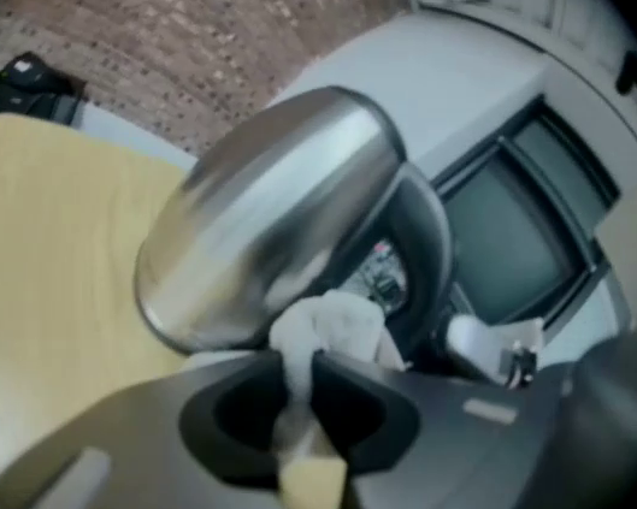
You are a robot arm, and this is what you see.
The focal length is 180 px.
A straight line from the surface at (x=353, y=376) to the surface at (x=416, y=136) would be 87.6 cm long.
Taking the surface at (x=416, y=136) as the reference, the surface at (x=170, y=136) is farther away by 25.6 cm.
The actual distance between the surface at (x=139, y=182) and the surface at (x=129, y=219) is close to 8.4 cm.
